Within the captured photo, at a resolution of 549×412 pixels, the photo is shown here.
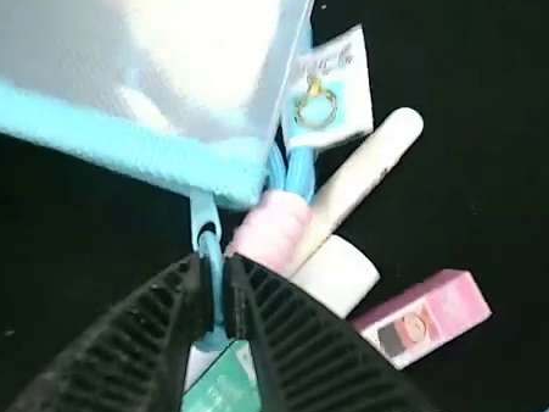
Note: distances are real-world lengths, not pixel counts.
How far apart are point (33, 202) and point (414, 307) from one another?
0.119m

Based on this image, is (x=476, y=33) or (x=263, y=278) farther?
(x=476, y=33)

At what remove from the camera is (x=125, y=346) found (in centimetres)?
9.9

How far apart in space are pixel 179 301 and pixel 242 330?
1.6cm

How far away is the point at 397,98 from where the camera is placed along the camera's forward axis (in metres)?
0.185

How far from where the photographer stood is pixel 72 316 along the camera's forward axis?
0.543 ft

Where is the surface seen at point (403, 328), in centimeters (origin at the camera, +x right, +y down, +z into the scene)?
(3.9, 3.7, 16.8)

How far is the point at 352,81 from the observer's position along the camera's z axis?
0.175 metres

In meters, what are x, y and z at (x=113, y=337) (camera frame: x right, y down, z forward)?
(-0.029, 0.024, 0.100)

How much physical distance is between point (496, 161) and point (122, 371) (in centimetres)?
14.7

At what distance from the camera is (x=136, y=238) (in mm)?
170

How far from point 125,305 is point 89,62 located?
0.092 metres

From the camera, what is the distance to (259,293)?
11.9 centimetres

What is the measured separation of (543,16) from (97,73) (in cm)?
15.2

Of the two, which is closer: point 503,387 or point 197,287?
point 197,287

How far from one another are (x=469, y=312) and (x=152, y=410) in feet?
0.377

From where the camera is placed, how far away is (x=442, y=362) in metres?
0.187

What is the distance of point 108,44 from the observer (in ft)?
0.559

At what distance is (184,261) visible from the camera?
12.7cm

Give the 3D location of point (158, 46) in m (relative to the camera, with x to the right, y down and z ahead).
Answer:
(-0.037, -0.050, 0.173)
